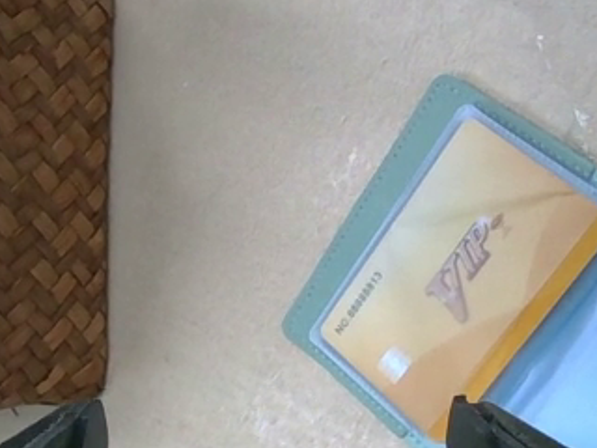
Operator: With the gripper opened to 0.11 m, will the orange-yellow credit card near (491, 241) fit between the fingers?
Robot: yes
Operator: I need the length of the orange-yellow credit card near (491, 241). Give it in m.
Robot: 0.086
